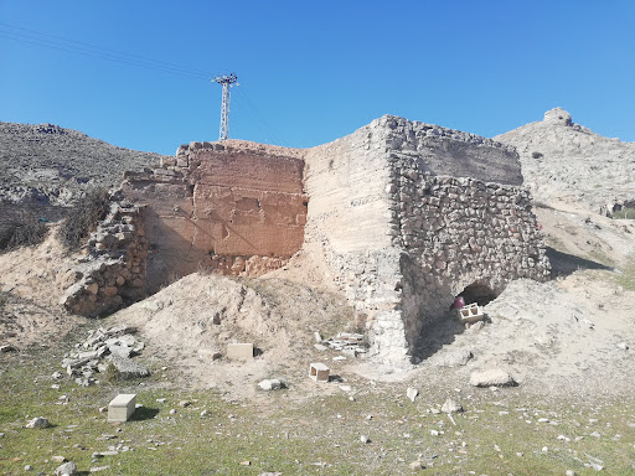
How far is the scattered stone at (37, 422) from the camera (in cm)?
568.2
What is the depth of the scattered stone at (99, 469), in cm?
450.4
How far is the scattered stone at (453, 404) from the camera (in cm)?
652.0
